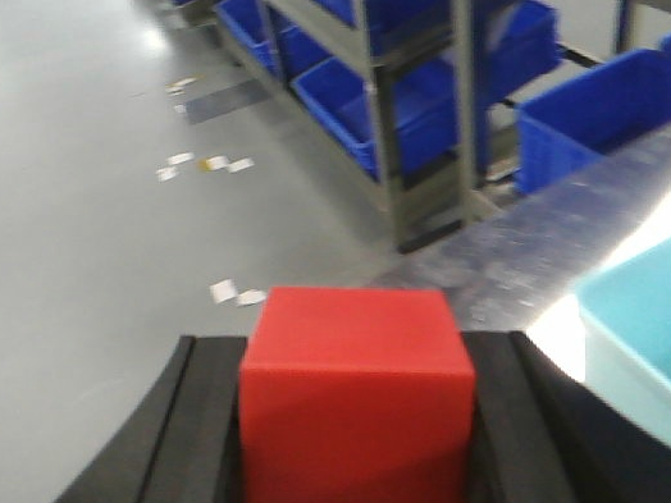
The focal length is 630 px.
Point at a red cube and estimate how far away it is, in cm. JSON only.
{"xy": [356, 388], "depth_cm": 8.7}
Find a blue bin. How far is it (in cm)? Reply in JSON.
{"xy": [629, 96], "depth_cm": 123.8}
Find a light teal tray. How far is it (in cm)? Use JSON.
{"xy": [670, 315], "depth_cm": 36.6}
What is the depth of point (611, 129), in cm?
127.9
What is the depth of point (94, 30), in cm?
293.8
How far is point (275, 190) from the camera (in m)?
1.769
